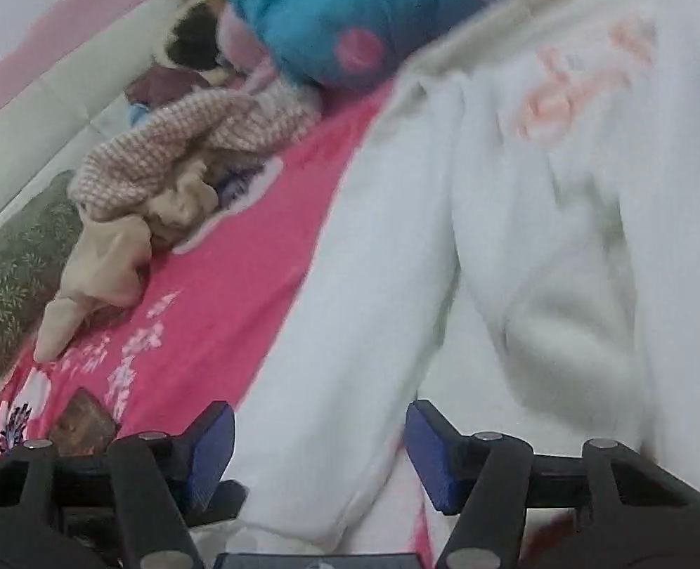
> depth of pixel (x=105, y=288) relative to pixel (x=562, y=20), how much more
16.4cm
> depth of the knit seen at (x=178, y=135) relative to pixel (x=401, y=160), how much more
22.4cm
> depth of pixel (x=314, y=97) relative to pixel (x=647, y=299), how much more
54.1cm
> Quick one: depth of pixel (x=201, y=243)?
60.4cm
